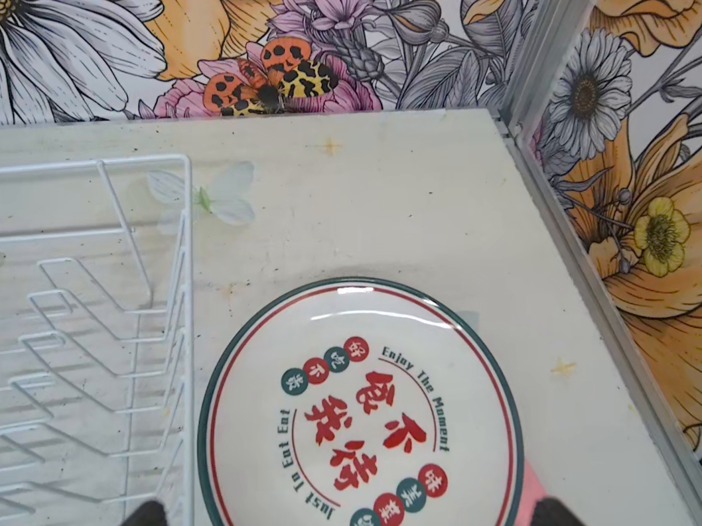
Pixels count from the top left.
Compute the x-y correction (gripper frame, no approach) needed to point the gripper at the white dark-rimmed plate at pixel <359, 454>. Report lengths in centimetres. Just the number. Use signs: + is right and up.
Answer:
(0.9, -13.7)
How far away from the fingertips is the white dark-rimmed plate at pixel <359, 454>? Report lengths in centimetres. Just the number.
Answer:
19.7
